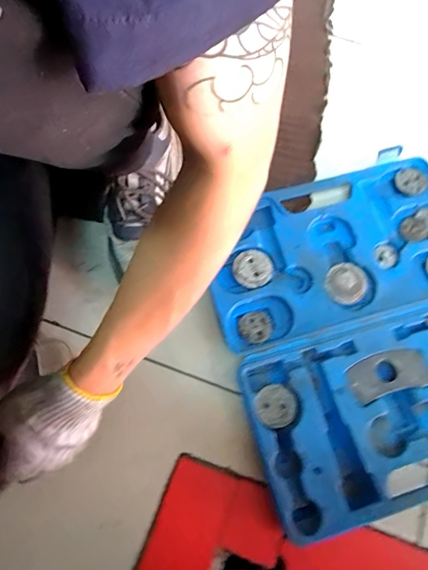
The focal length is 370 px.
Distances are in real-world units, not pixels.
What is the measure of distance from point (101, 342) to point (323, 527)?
11.59 inches

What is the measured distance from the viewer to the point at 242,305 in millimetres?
467

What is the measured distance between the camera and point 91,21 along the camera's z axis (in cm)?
10.7

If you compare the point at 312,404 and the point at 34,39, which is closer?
the point at 34,39

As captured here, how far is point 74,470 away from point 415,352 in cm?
41.6

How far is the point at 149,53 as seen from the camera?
129 mm

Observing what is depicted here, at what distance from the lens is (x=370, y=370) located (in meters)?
0.438

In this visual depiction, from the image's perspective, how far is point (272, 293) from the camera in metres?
0.470

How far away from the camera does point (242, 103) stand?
0.206 meters

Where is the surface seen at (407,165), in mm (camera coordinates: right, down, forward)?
(274, -169, 526)

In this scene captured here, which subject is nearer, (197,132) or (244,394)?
(197,132)

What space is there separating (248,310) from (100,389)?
0.209 m

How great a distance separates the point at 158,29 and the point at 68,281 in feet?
1.338

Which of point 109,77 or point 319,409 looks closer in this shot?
point 109,77

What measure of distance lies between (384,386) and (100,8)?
1.460 feet

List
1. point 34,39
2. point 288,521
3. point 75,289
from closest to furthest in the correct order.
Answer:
point 34,39
point 288,521
point 75,289

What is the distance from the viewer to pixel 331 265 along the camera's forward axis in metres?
0.484

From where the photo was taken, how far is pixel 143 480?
41.1cm

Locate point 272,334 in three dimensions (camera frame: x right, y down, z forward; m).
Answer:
(0.072, 0.061, 0.455)

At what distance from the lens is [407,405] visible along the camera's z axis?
0.430 meters

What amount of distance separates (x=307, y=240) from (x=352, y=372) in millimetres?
173

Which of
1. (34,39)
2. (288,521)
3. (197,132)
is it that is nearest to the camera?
(34,39)

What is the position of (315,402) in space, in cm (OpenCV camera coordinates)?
(11.7, 13.5, 42.7)
